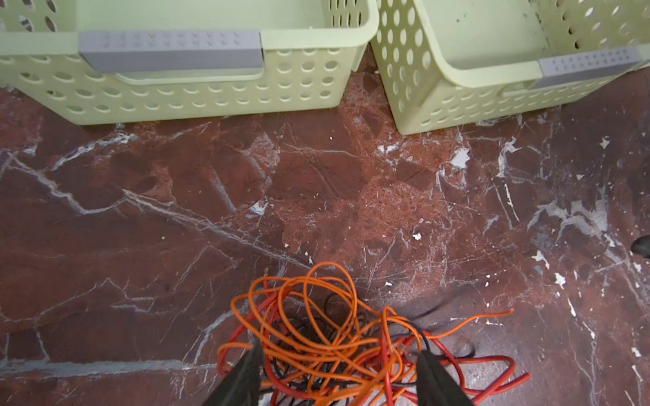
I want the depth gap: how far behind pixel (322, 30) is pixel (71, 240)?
Roughly 4.3 cm farther from the camera.
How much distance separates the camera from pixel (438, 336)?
19.7 cm or so.
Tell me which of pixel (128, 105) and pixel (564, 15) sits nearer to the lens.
Pixel (128, 105) is closer to the camera.
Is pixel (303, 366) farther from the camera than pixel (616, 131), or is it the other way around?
Pixel (616, 131) is more distant.
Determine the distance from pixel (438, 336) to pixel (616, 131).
Roughly 26.8 cm.
